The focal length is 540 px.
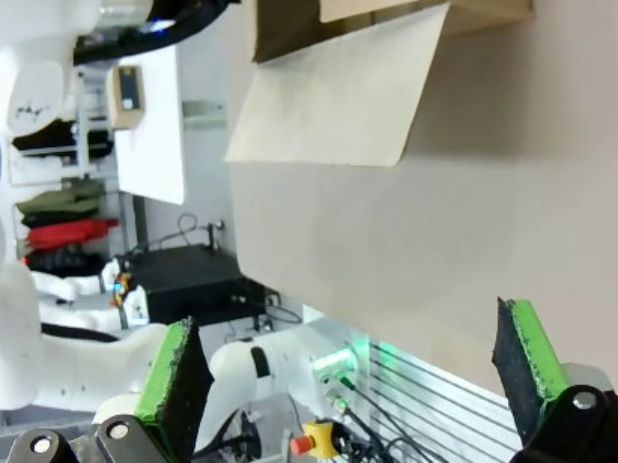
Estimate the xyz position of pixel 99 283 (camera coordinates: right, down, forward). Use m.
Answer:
(-1.350, 0.346, 3.380)

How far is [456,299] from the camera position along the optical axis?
1.823 feet

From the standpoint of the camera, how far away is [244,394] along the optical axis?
0.883m

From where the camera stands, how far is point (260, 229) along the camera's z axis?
981mm

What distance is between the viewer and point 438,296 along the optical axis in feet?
1.913

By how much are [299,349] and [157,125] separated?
1.130m

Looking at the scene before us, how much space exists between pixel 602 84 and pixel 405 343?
0.383m

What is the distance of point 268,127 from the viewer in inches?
23.07

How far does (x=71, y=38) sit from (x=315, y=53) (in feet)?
0.839

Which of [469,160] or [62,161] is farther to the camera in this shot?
[62,161]

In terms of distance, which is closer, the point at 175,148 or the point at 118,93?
the point at 175,148

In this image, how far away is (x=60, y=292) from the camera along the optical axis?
3251mm

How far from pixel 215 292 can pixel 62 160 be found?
10.738 ft

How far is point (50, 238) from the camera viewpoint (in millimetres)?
4916

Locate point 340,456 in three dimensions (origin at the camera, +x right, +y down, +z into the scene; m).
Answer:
(0.062, 0.459, 1.058)

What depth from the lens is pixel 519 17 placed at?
1.358 ft

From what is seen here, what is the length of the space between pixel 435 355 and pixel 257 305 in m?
2.415

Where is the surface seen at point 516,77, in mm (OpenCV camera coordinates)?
(183, -135, 448)

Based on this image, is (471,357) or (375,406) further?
(375,406)

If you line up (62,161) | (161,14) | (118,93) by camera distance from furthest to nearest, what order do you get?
(62,161)
(118,93)
(161,14)

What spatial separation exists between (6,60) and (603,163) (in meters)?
0.469

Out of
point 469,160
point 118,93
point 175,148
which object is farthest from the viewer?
point 118,93

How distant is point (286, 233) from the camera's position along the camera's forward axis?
35.08 inches
